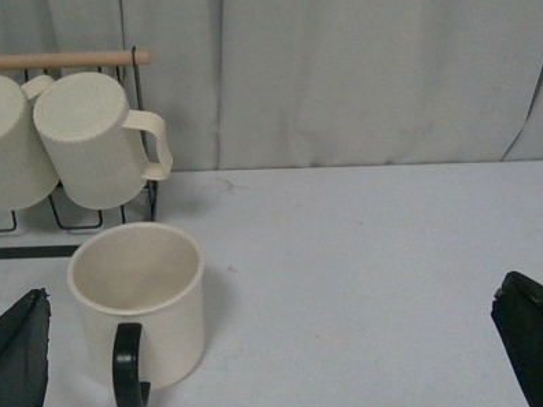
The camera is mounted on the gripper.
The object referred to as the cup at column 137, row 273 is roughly 12.0 cm long.
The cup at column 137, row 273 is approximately 8.0 cm in width.
